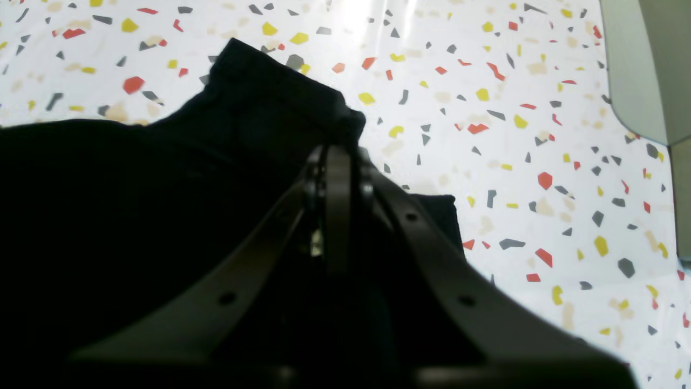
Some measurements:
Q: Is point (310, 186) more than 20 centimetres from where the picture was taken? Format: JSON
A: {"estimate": false}
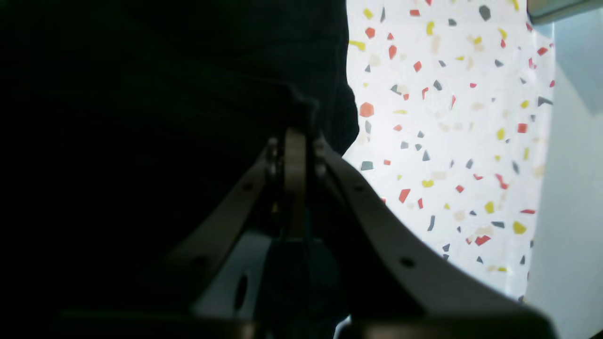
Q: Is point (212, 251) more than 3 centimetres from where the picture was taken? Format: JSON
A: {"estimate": true}
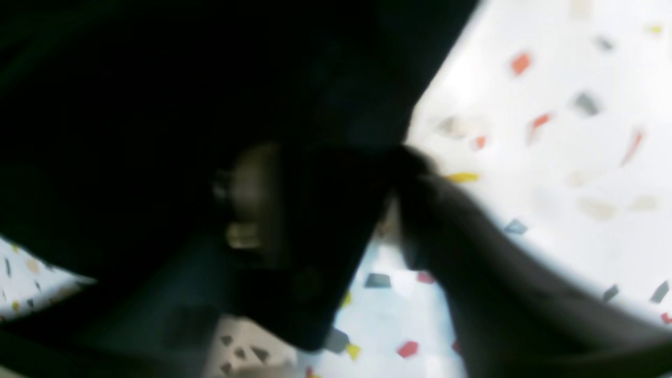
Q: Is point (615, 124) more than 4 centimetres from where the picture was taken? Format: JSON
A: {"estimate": true}
